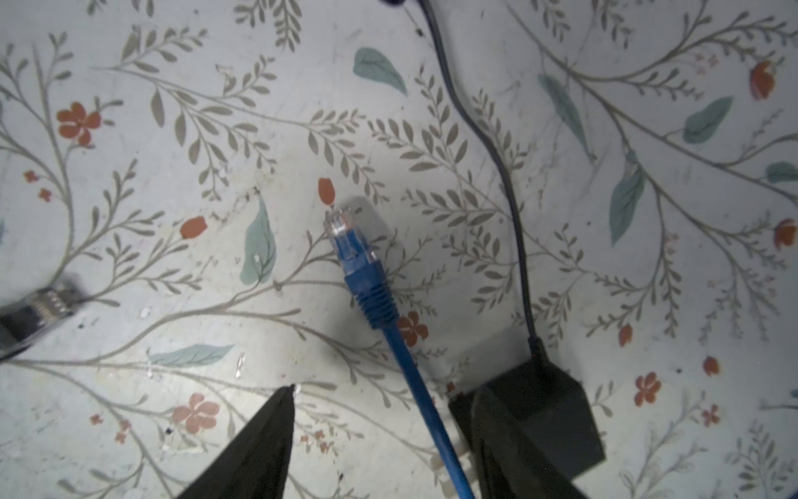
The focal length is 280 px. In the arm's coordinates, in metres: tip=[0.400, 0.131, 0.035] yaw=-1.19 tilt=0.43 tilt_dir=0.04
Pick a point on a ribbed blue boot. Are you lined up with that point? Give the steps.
Ribbed blue boot: pixel (375, 297)
Spot straight below the gripper: (372, 366)
Gap right in the picture ≈ -0.001 m
Gap up in the picture ≈ 0.032 m
Picture right, in the arm's axes = (cos(yaw), sin(yaw)) = (cos(-1.19), sin(-1.19)) = (0.372, -0.928)
Picture up, in the arm's axes = (-sin(yaw), cos(yaw)) = (0.928, 0.372)
Move = gap right × picture right + gap up × picture up = -0.001 × (0.372, -0.928) + 0.032 × (0.928, 0.372) = (0.029, 0.013) m
Target = tip + move = (0.400, 0.131) + (0.029, 0.013) = (0.429, 0.144) m
Distance to move = √(0.029² + 0.013²) = 0.032 m
Lined up (within 0.02 m)? 0.032 ≥ 0.02, so no
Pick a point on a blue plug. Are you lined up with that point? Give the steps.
Blue plug: pixel (350, 246)
Spot straight below the gripper: (372, 366)
Gap right in the picture ≈ -0.010 m
Gap up in the picture ≈ 0.048 m
Picture right, in the arm's axes = (cos(yaw), sin(yaw)) = (cos(-1.19), sin(-1.19)) = (0.372, -0.928)
Picture up, in the arm's axes = (-sin(yaw), cos(yaw)) = (0.928, 0.372)
Move = gap right × picture right + gap up × picture up = -0.010 × (0.372, -0.928) + 0.048 × (0.928, 0.372) = (0.041, 0.027) m
Target = tip + move = (0.400, 0.131) + (0.041, 0.027) = (0.441, 0.158) m
Distance to move = √(0.041² + 0.027²) = 0.049 m
Lined up (within 0.02 m)? 0.049 ≥ 0.02, so no
